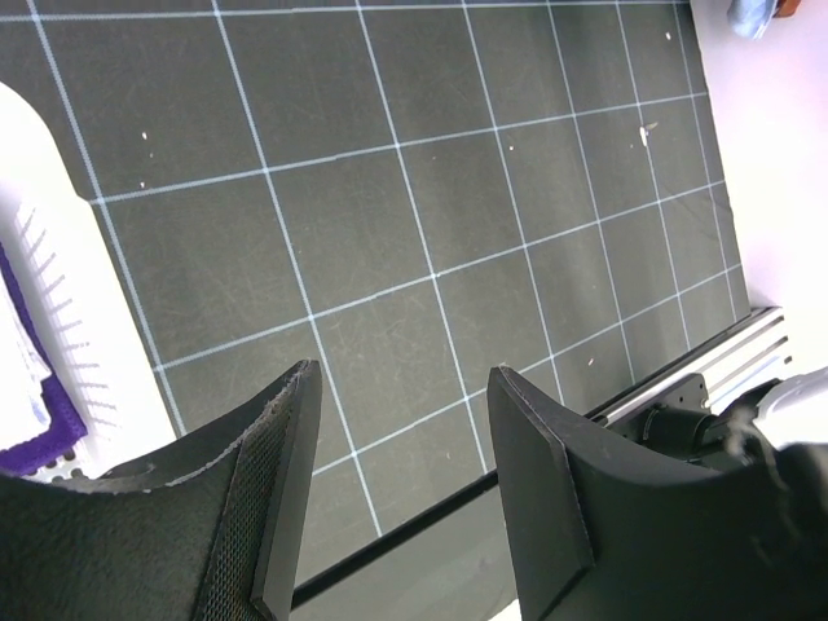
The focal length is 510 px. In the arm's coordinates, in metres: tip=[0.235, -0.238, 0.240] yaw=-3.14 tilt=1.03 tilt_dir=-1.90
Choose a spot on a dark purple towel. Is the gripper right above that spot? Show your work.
Dark purple towel: pixel (23, 458)
Going straight down, the gripper lands at: (245, 360)
Error right in the image ≈ -0.118 m
Error up in the image ≈ -0.050 m
Image right, in the arm's axes = (cos(yaw), sin(yaw)) = (cos(-3.14), sin(-3.14)) = (-1.000, -0.002)
Image up, in the arm's axes = (-sin(yaw), cos(yaw)) = (0.002, -1.000)
Move = error right · image right + error up · image up = -0.118 · (-1.000, -0.002) + (-0.050) · (0.002, -1.000) = (0.118, 0.050) m
New position = tip + move = (0.235, -0.238) + (0.118, 0.050) = (0.353, -0.188) m
Length of the move = √(0.118² + 0.050²) = 0.128 m
Lined up (within 0.02 m)? 0.128 ≥ 0.02, so no
